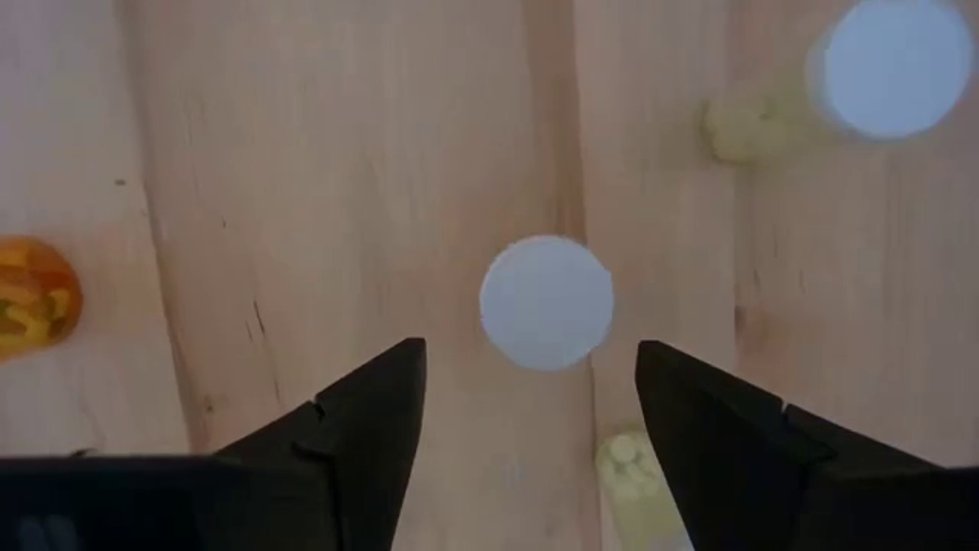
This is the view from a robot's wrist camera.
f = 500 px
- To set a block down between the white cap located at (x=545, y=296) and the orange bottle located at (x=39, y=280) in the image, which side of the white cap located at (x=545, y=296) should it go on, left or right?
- Left.
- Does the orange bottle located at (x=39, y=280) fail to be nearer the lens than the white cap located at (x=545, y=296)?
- Yes.
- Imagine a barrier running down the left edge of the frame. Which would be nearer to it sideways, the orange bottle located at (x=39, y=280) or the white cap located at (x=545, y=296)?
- The orange bottle.
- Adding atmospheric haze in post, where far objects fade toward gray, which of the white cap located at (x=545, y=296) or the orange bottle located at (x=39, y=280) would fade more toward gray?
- The orange bottle.
